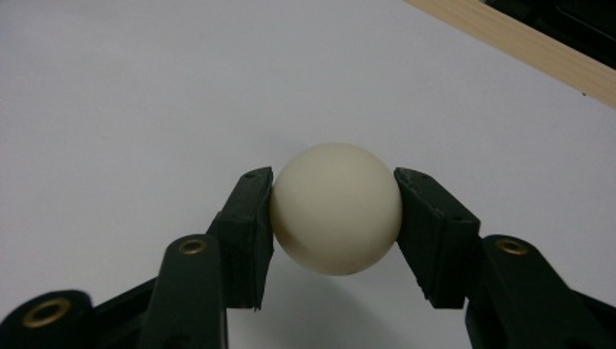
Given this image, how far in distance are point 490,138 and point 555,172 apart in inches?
1.59

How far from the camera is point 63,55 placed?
0.634 feet

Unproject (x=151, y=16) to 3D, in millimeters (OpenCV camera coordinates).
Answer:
(-108, -110, 218)

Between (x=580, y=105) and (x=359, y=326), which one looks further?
(x=580, y=105)

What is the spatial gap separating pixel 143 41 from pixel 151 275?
0.503 feet

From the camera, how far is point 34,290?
0.13 m

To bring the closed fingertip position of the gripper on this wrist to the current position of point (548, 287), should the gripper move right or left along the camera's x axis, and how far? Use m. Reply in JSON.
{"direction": "right", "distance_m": 0.034}

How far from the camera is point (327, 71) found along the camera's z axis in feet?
0.68

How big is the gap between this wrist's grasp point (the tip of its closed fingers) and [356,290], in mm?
55

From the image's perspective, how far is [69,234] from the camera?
0.14m

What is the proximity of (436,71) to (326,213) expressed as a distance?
0.18 metres

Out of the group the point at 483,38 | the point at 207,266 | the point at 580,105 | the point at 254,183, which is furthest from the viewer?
the point at 483,38

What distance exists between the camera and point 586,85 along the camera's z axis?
0.838 feet

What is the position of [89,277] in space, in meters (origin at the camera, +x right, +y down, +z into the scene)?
(-0.093, 0.044, 0.134)

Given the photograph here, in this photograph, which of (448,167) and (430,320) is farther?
(448,167)

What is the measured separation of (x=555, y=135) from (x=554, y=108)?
0.02 metres

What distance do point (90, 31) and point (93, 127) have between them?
0.08m

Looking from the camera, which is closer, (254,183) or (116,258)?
(254,183)

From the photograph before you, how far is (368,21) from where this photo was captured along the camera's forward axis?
23.6cm

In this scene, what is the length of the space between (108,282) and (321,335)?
0.305 feet

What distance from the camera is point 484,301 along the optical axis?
0.215 ft

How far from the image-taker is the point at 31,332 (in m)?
0.05

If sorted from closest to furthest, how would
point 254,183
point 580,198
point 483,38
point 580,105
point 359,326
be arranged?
point 254,183 < point 359,326 < point 580,198 < point 580,105 < point 483,38

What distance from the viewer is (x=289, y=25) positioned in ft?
0.74

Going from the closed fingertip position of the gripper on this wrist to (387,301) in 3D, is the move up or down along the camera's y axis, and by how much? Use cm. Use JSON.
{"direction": "down", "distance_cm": 5.0}

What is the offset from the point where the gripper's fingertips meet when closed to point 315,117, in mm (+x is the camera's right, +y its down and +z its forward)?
(-4, -40, 75)

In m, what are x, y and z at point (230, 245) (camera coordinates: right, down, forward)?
(-0.017, 0.016, 0.071)
